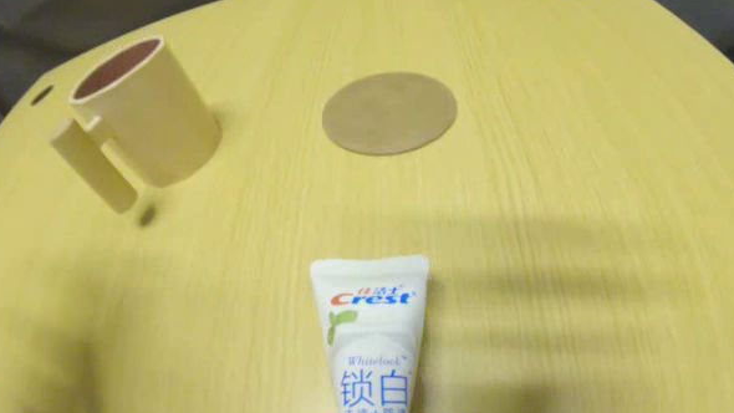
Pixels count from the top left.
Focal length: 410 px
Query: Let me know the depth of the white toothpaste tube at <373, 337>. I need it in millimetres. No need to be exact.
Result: Looks like 137 millimetres.
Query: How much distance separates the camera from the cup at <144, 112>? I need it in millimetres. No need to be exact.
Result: It's about 213 millimetres away.
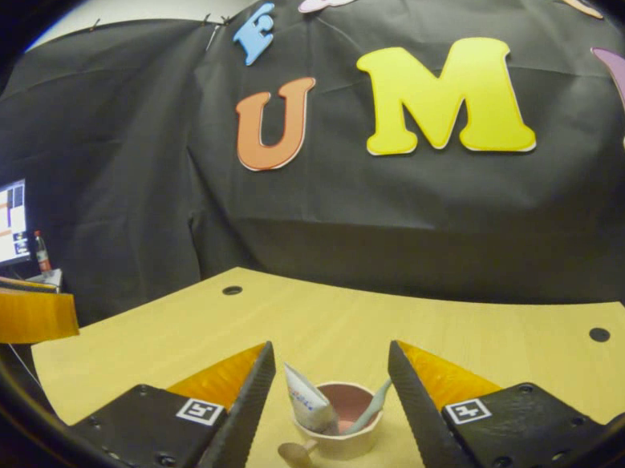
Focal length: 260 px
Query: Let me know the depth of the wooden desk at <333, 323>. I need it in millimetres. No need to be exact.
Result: Looks like 439 millimetres.
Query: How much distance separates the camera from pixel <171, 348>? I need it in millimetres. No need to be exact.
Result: It's about 358 millimetres away.
